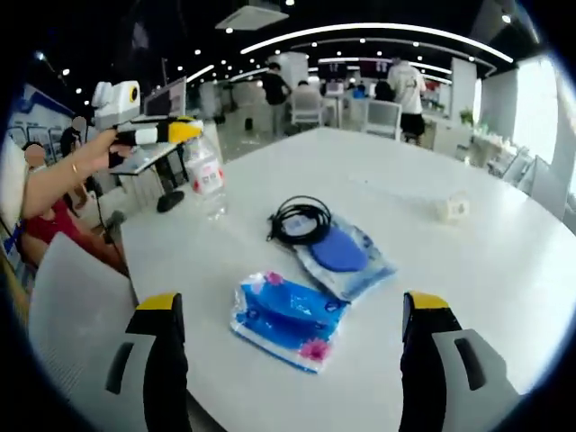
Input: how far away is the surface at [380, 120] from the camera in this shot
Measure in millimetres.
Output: about 1978 millimetres
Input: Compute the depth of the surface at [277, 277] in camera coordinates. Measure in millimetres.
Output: about 262 millimetres
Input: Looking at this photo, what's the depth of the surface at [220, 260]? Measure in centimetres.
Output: about 31.6 centimetres
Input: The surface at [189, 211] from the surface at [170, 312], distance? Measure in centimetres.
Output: about 43.8 centimetres
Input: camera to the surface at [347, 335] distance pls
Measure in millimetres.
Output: about 198 millimetres
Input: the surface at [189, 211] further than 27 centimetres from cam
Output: yes
